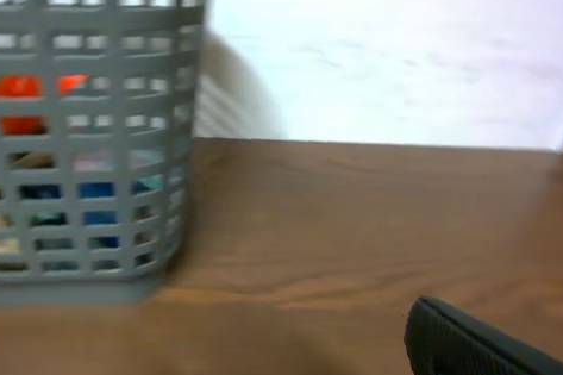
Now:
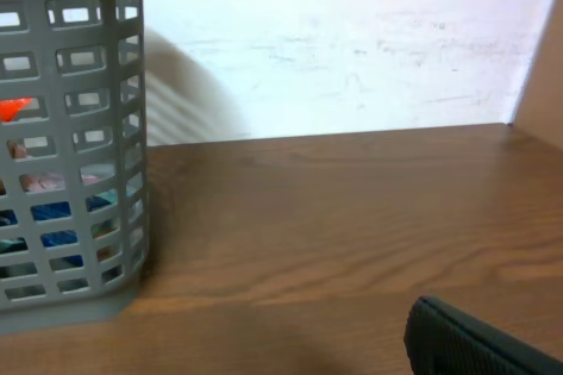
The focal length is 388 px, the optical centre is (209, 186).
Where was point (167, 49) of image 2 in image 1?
[215, 41]
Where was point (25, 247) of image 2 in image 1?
[66, 222]
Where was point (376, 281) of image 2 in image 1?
[406, 298]
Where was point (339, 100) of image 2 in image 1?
[382, 110]
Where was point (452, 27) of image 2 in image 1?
[511, 47]
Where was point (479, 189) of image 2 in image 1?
[521, 217]
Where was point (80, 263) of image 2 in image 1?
[115, 245]
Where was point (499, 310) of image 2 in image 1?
[536, 344]
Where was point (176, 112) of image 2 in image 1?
[215, 105]
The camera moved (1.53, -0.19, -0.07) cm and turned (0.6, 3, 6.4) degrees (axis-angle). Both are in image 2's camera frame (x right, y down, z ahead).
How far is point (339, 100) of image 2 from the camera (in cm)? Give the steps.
In image 1: (382, 110)
Lens distortion: small
With the camera's turn undone = (382, 110) rotated by (-0.6, -3, -6.4) degrees = (349, 99)
Shift in x = 349 − 339 = 10 px
Pixels from centre = 349 − 209 = 140 px
Depth = (focal length × move right − pixels from centre × move ahead) / shift = (388 × 1.53 − 140 × (-0.07)) / 10 = (593.64 − (-9.8)) / 10 = 603.44 / 10 = 60.3 cm
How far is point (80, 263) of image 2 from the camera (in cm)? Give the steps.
In image 1: (115, 245)
Lens distortion: small
With the camera's turn undone = (115, 245) rotated by (-0.6, -3, -6.4) degrees = (101, 261)
Shift in x = 101 − 80 = 21 px
Pixels from centre = 101 − 209 = -108 px
Depth = (focal length × move right − pixels from centre × move ahead) / shift = (388 × 1.53 − (-108) × (-0.07)) / 21 = (593.64 − 7.56) / 21 = 586.08 / 21 = 27.9 cm
